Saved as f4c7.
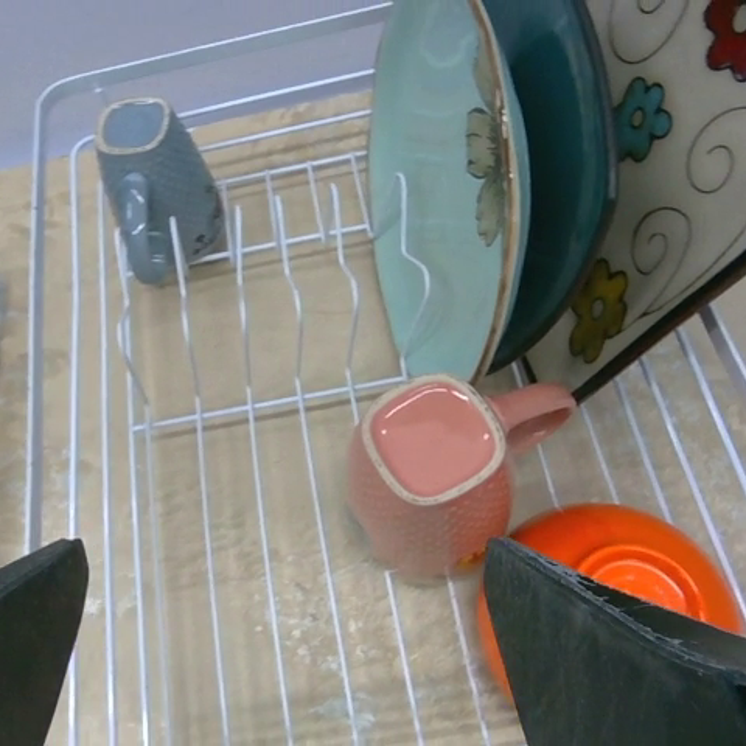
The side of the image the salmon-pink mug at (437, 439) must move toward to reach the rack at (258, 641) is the left.
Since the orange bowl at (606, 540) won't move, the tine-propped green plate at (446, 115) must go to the right in the image to meet it.
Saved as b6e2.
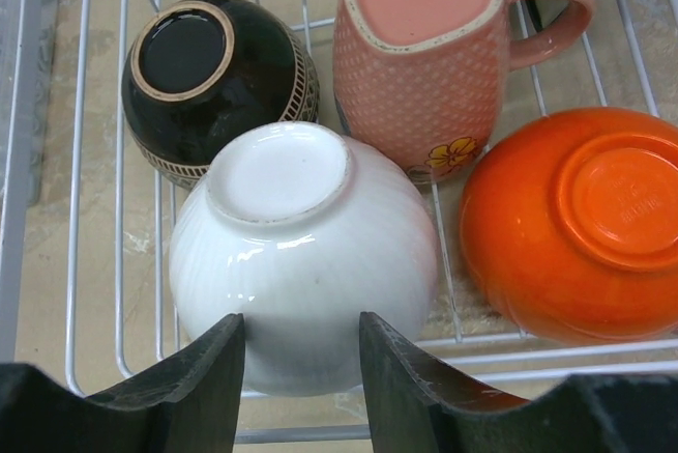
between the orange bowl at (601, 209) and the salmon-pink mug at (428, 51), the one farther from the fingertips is the orange bowl.
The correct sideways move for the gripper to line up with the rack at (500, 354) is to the right.
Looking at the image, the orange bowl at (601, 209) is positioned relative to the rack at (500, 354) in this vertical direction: up.
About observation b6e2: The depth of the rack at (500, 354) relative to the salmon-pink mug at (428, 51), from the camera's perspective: farther.
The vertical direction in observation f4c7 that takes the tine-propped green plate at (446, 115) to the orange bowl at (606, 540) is down.
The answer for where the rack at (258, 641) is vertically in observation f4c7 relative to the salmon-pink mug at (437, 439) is down.
